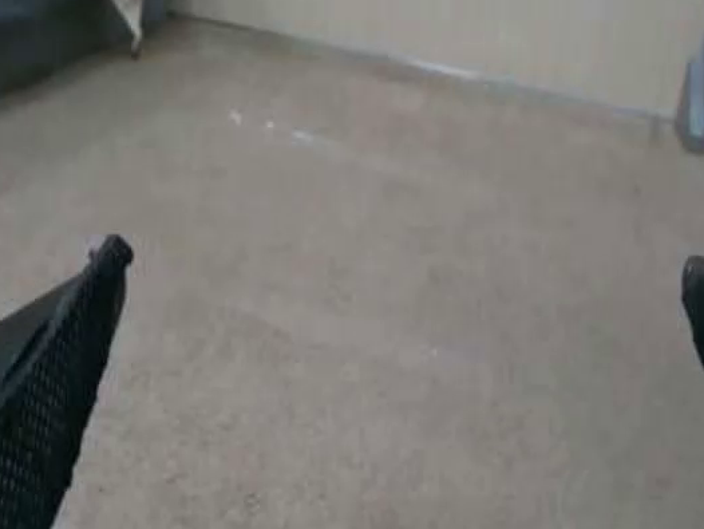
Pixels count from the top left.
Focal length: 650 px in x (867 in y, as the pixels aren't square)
Seen from the camera, which is farther off, the spot at pixel (154, 489) or the beige floor located at (410, 247)?
The beige floor located at (410, 247).
Seen from the camera, which is farther off, the spot at pixel (495, 488) or the spot at pixel (253, 90)?
The spot at pixel (253, 90).
Seen from the camera, which is farther off, the spot at pixel (560, 446) or the spot at pixel (640, 59)?
The spot at pixel (640, 59).
Seen from the camera, which is farther off, the spot at pixel (687, 111) or the spot at pixel (143, 202)?
The spot at pixel (687, 111).
Estimate the true distance between the spot at pixel (560, 446) and the spot at pixel (143, 202).
58.0 cm.
